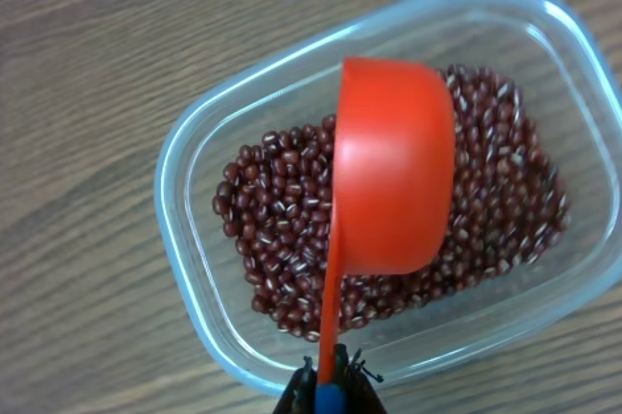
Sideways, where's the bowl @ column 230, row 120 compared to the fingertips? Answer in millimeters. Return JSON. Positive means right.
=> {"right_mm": -41}
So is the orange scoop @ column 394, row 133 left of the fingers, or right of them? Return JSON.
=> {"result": "right"}
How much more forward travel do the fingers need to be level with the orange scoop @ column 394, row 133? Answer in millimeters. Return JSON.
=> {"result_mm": 28}
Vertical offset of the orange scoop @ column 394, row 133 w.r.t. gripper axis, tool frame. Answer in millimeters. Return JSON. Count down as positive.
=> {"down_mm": -51}
